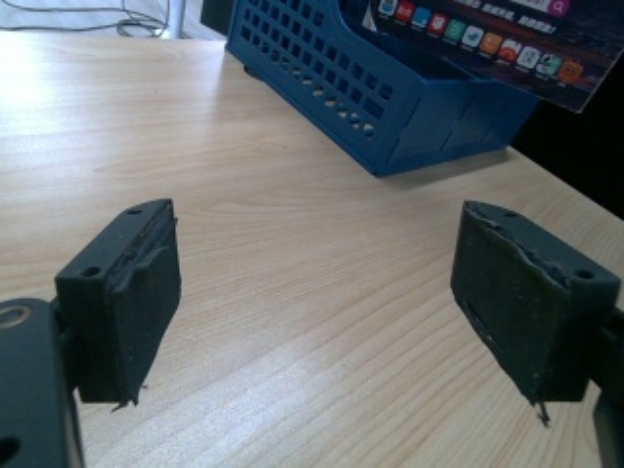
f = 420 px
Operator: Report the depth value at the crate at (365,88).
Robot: 0.360 m.
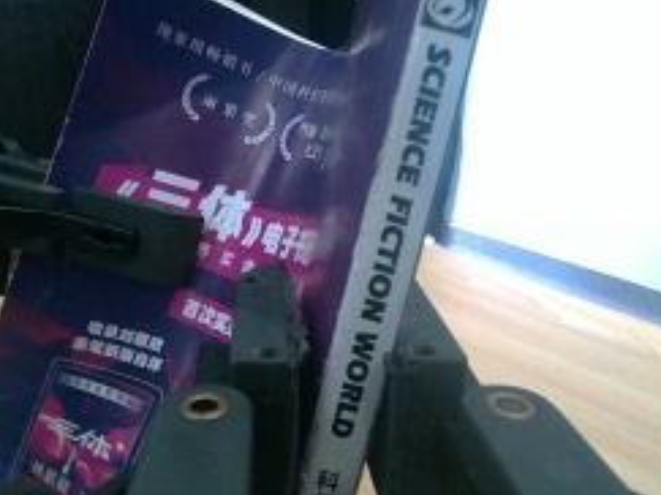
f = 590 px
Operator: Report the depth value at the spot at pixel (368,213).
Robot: 0.074 m.
